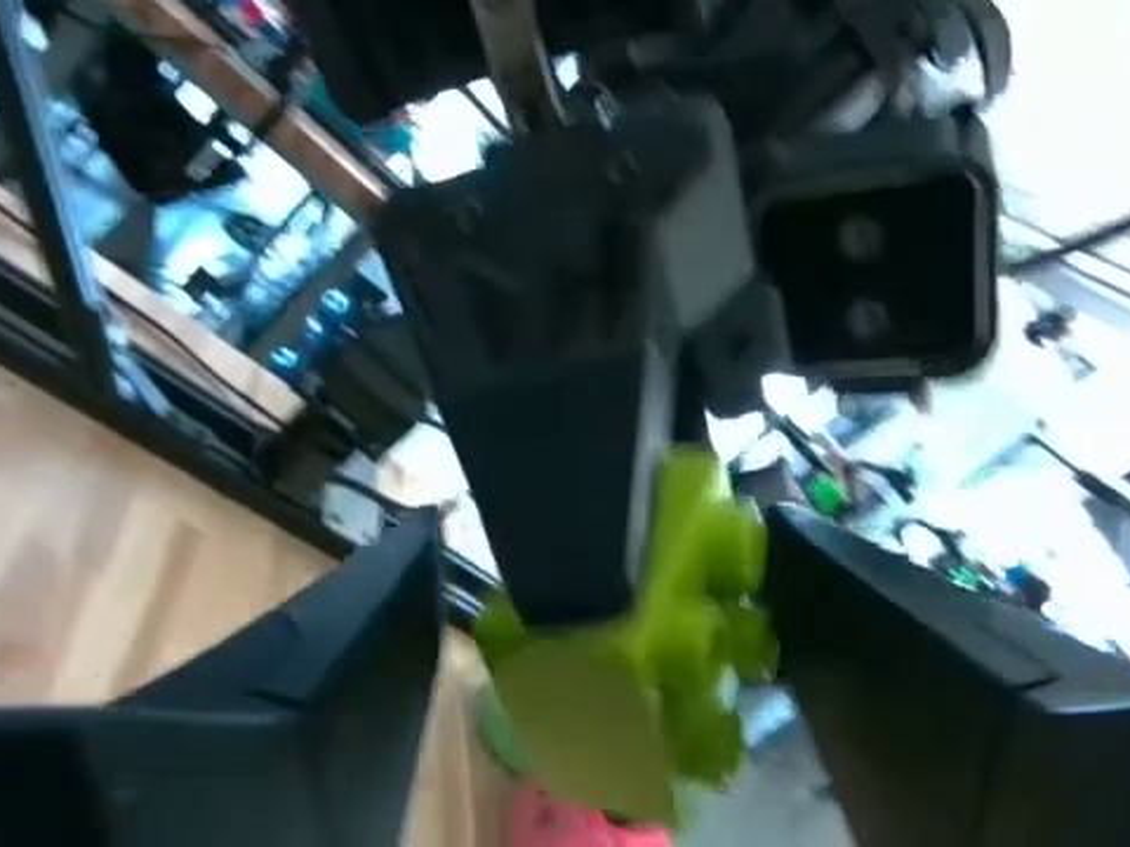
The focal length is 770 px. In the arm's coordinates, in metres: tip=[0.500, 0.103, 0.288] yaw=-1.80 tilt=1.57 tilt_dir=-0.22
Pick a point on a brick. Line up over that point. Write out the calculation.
Brick: pixel (634, 624)
Spot straight below the gripper: below the image
Error right in the image ~ -0.006 m
Error up in the image ~ -0.028 m (measured in the arm's xy plane; from this camera angle, the point appears above the landing spot)
Image right, in the arm's axes = (cos(yaw), sin(yaw)) = (cos(-1.80), sin(-1.80)) = (-0.227, -0.974)
Image up, in the arm's axes = (-sin(yaw), cos(yaw)) = (0.974, -0.227)
Move = error right * image right + error up * image up = -0.006 * (-0.227, -0.974) + (-0.028) * (0.974, -0.227) = (-0.026, 0.012) m
Goal = tip + move = (0.500, 0.103) + (-0.026, 0.012) = (0.474, 0.115) m
Length of the move = sqrt((-0.026)**2 + 0.012**2) = 0.029 m
Already lined up (within 0.02 m)? 0.029 >= 0.02, so no
